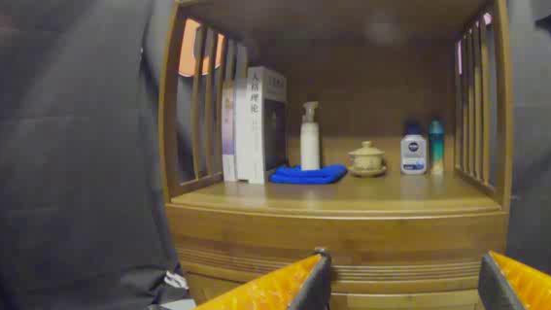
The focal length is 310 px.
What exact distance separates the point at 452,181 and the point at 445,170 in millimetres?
125

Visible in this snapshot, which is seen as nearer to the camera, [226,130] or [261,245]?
[261,245]

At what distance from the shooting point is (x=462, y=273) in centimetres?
36.8

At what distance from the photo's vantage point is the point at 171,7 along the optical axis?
4.352ft

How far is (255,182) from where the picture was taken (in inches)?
26.92

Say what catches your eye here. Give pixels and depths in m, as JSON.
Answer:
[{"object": "wooden cabinet", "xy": [338, 220], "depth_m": 0.423}, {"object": "folded blue cloth", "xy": [308, 177], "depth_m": 0.653}, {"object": "small lidded pot", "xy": [366, 159], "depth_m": 0.676}]

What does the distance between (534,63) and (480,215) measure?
2.677 ft

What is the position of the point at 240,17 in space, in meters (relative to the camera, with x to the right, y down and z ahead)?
(-0.095, -0.301, 0.573)

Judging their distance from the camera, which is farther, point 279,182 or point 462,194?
point 279,182

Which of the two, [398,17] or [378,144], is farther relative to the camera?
[378,144]

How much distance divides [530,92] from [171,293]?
1.75 m

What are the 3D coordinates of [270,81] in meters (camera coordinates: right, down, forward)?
(-0.018, -0.187, 0.698)

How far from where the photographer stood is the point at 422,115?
2.255 feet

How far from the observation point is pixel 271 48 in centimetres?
80.8

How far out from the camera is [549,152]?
2.356 ft

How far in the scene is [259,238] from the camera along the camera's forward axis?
47.1 cm

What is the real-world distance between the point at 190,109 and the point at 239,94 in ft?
2.30

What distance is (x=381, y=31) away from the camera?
0.61 metres
